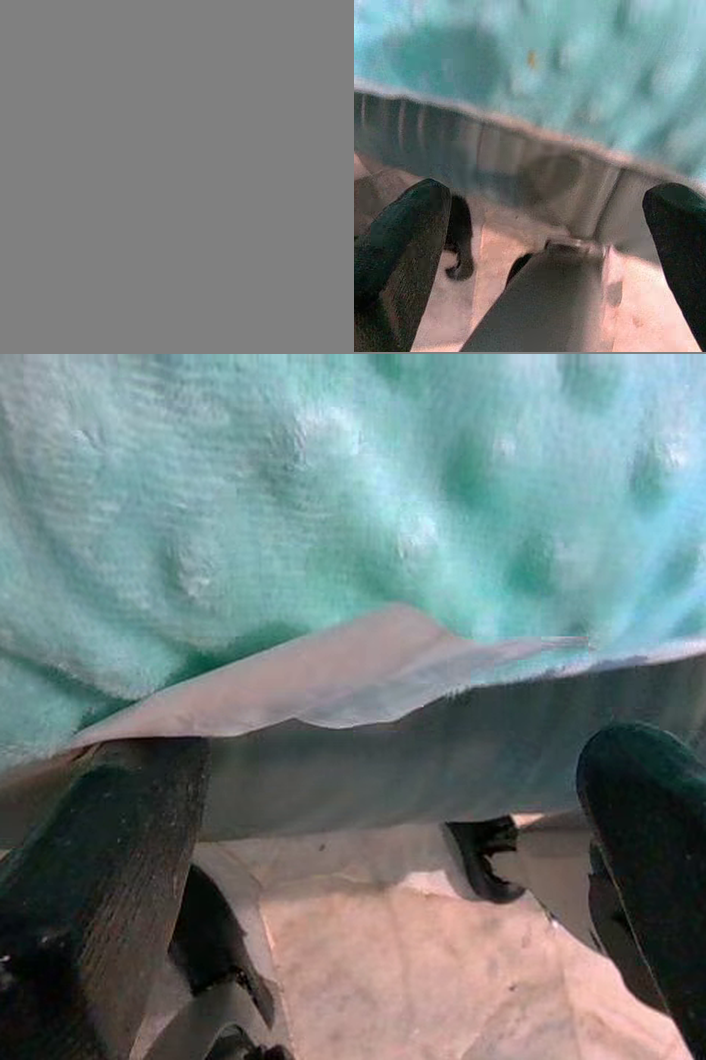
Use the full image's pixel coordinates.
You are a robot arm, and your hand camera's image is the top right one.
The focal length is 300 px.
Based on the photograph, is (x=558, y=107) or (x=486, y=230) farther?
(x=486, y=230)

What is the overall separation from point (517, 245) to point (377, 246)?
58.3 cm

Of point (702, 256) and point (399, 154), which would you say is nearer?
point (702, 256)

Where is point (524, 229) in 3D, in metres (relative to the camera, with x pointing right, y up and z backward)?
(-0.011, -0.111, -0.627)

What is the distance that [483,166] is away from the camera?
0.179 metres

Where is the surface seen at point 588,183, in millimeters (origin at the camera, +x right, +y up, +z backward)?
(30, -4, -153)

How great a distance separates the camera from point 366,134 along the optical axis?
0.680 ft

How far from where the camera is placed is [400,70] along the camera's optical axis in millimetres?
167

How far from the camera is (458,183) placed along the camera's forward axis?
0.649 ft

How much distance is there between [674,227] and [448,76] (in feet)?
0.420

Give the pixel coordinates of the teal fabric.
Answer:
(582, 67)

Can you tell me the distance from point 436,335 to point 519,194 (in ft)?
2.254

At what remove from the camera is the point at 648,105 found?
0.119 m

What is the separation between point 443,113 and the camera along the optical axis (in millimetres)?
170

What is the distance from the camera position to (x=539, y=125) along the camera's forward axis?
0.491ft

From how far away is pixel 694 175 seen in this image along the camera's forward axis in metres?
0.121

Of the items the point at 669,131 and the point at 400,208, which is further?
the point at 669,131

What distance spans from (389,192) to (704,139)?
0.735 meters
